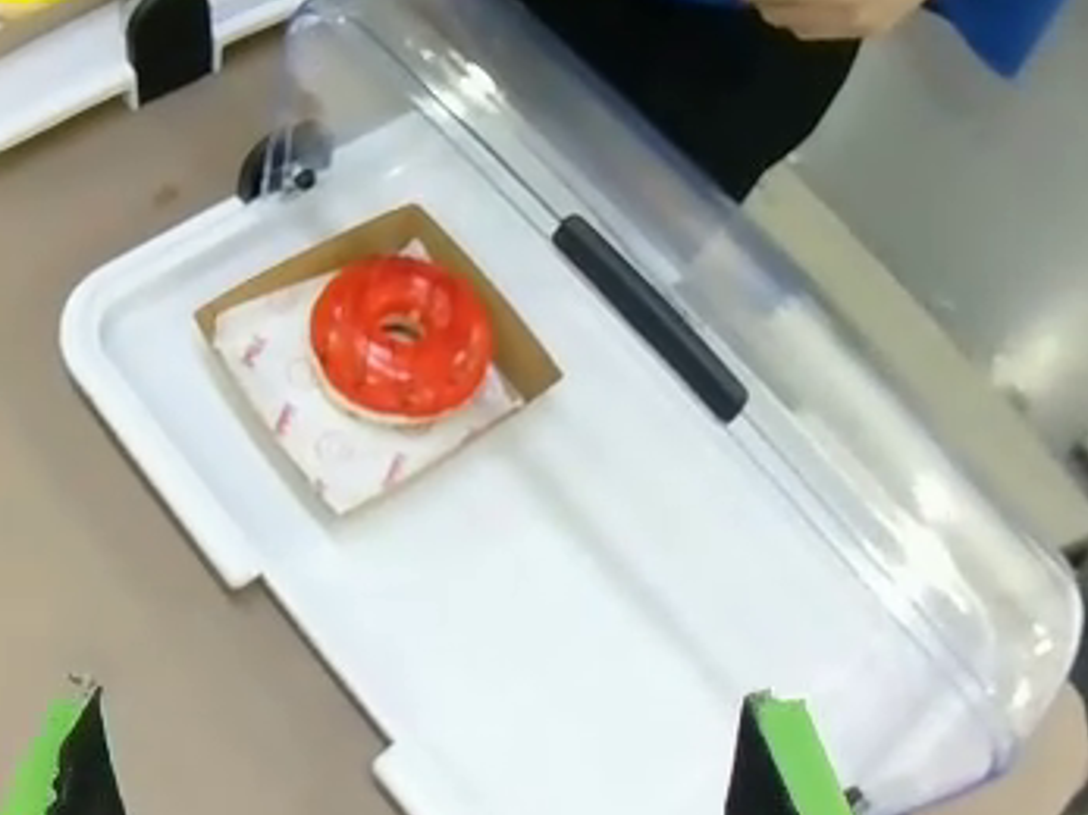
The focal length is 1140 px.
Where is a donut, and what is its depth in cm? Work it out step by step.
Position in the image: (402, 336)
Opposite edges: (311, 340), (493, 340)
Apparent span = 493 − 311 = 182 px
Physical span ≈ 9.1 cm
Depth = focal length × physical span ÷ apparent span = 1140 × 9.1 ÷ 182 = 57.0 cm
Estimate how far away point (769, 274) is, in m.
0.438
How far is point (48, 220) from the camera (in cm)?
60.4
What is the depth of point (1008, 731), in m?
0.359
